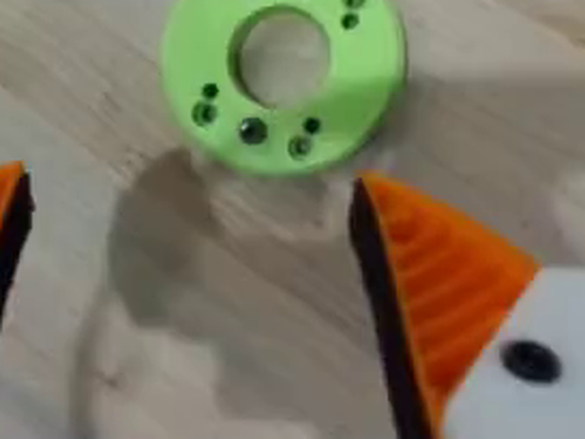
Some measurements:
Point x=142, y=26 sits 31 centimeters from the camera.
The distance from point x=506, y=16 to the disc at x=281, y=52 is 8 centimeters.
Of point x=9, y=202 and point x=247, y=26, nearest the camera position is point x=9, y=202.
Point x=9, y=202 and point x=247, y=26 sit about 14 centimeters from each other.
